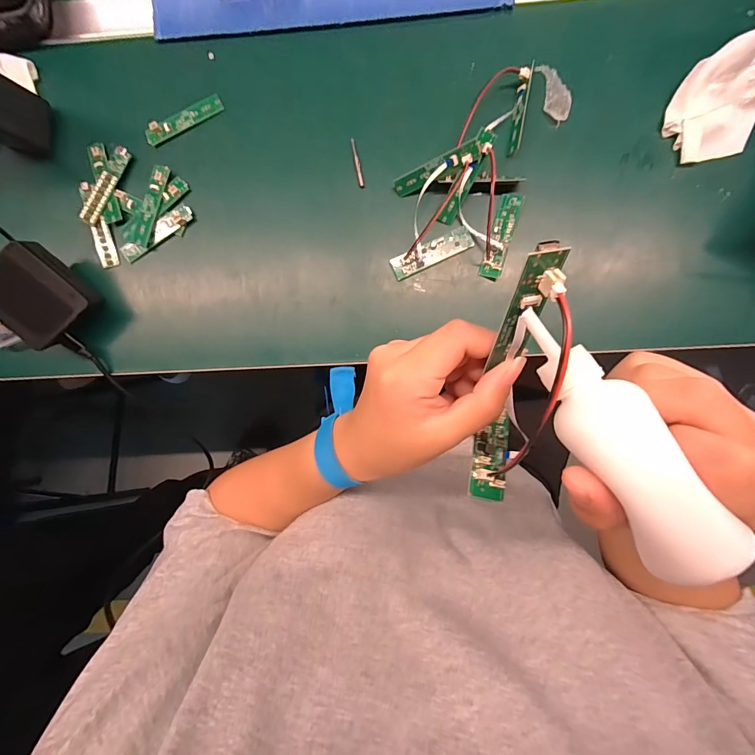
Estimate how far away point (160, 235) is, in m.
0.384
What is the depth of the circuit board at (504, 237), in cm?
36.9
